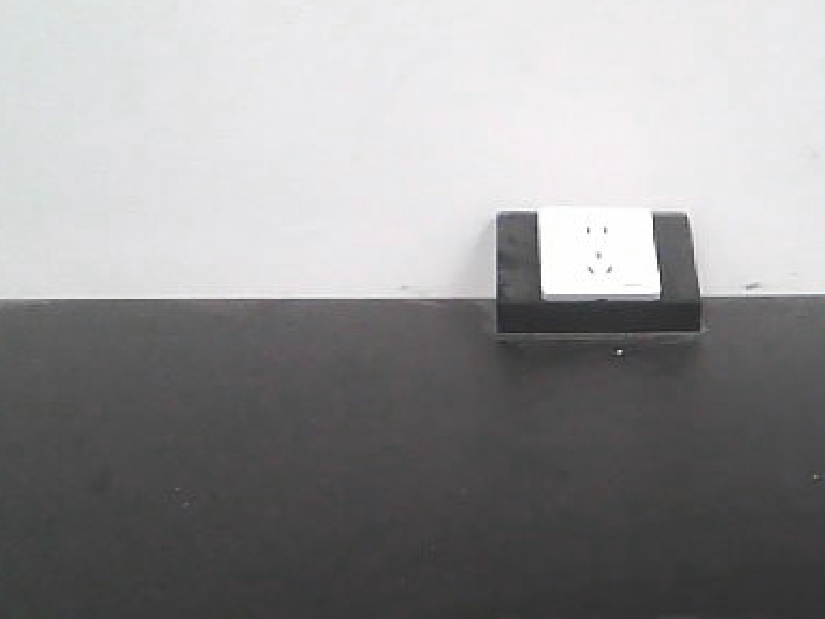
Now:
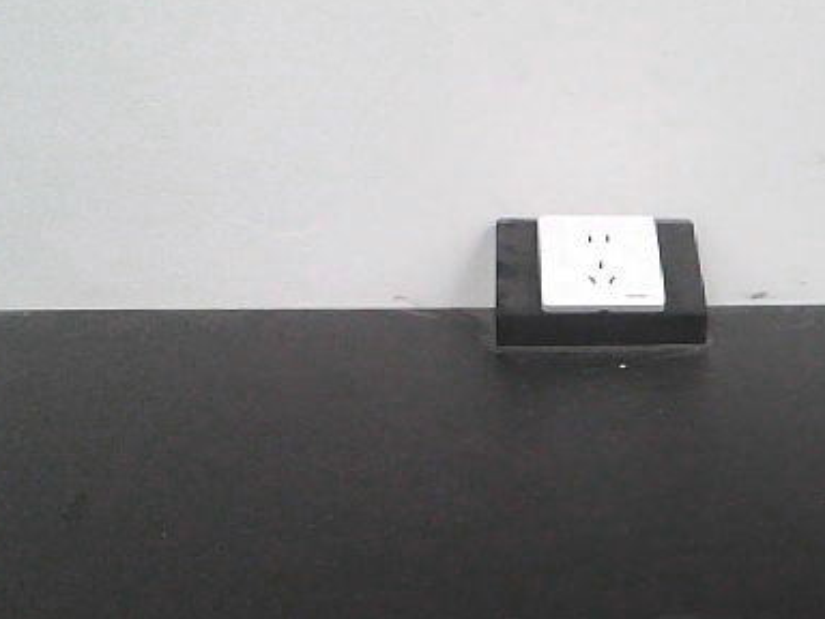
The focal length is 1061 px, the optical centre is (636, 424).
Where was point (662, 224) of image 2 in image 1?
[659, 216]
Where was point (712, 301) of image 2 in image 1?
[706, 291]
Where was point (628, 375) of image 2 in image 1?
[625, 361]
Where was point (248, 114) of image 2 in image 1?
[257, 110]
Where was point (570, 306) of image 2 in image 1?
[569, 295]
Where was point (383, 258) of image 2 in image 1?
[387, 250]
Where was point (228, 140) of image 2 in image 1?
[238, 135]
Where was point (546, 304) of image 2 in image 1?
[546, 293]
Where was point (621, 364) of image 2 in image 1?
[619, 350]
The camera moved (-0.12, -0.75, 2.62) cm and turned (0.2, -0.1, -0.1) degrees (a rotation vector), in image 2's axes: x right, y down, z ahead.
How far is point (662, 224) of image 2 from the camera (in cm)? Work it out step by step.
Match in image 1: (659, 216)
Lens distortion: small
Without the rotation = (659, 216) rotated by (-0.2, 0.1, 0.1) degrees = (661, 220)
Parallax in y = 220 - 224 = -4 px, too small to triangulate
Depth by eye ~ 78.4 cm
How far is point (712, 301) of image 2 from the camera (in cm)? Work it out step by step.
Match in image 1: (706, 291)
Lens distortion: small
Without the rotation = (706, 291) rotated by (-0.2, 0.1, 0.1) degrees = (708, 295)
Parallax in y = 295 - 301 = -6 px, too small to triangulate
Depth by eye ~ 83.3 cm
